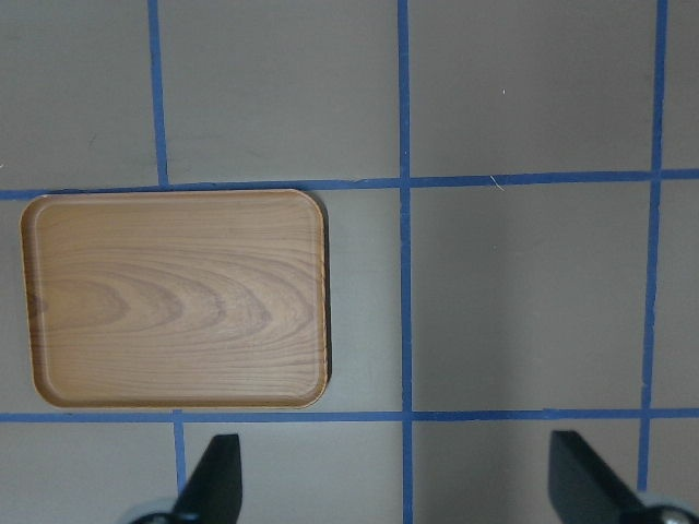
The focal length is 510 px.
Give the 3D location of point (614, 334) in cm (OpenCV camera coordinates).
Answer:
(26.2, 7.0, 50.6)

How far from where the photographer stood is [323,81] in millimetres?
493

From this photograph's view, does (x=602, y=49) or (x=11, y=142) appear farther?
(x=11, y=142)

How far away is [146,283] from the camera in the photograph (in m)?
0.518

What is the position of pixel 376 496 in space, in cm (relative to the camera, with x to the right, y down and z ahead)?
(2.5, 24.4, 53.3)

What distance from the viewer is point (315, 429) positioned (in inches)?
20.80

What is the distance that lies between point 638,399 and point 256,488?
405 mm

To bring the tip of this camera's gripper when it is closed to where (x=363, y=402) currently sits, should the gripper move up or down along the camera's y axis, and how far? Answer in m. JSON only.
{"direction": "down", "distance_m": 0.085}

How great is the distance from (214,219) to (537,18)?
368mm

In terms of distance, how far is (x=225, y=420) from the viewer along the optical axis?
53.1 centimetres

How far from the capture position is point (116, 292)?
52.1 centimetres

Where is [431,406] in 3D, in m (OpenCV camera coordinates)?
(0.082, 0.147, 0.521)

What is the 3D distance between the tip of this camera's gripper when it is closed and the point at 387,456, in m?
0.395

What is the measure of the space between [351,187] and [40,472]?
1.488ft

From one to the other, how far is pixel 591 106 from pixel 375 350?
0.318 meters

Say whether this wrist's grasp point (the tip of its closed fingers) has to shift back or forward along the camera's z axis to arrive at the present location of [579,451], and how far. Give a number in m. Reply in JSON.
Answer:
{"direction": "back", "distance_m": 0.029}

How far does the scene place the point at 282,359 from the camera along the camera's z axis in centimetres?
52.0

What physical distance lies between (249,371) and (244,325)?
0.048 m

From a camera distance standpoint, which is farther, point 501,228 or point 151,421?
point 151,421

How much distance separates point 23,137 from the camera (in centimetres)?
51.0

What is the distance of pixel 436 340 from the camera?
1.685ft

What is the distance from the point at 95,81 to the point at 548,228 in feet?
1.547

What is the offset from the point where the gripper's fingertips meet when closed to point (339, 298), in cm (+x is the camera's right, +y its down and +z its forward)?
(-2.6, -2.2, 35.4)

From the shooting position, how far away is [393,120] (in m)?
0.494
